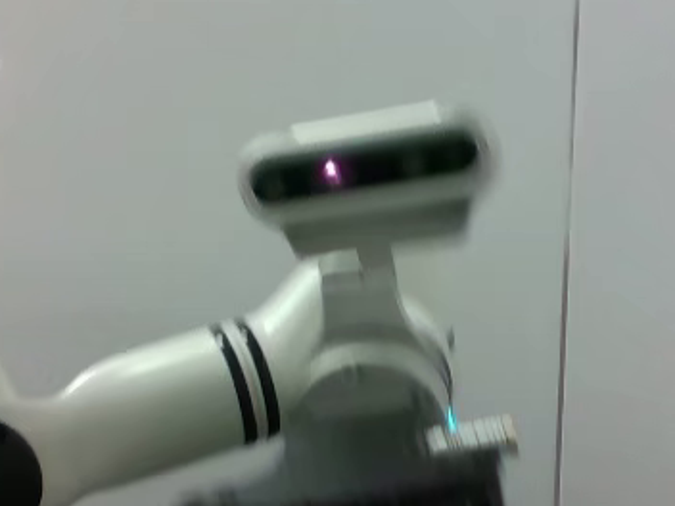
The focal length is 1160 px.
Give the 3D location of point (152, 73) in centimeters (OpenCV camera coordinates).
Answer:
(-12.2, -11.8, 78.5)

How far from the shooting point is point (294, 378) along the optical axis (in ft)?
1.625

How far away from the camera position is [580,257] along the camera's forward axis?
0.775 metres

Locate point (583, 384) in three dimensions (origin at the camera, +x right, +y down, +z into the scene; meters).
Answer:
(0.165, 0.088, 0.768)

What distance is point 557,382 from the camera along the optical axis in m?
0.768

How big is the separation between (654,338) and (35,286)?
0.412 m

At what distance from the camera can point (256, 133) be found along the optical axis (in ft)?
2.563

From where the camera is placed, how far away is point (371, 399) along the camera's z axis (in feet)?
1.577

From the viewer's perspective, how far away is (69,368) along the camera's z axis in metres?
0.765

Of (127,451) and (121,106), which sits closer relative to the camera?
(127,451)

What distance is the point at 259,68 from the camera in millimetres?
785

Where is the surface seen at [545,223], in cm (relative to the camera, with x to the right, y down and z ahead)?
(14.0, -2.0, 77.6)

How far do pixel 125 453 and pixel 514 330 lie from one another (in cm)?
35.2

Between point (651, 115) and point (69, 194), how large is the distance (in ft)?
1.280

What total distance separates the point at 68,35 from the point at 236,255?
182mm

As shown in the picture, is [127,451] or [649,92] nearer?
[127,451]

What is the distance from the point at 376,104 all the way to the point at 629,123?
0.171 metres

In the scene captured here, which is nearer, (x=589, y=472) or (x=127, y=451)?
(x=127, y=451)

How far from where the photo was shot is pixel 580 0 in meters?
0.788

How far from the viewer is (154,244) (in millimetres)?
774

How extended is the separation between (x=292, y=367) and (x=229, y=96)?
1.081ft
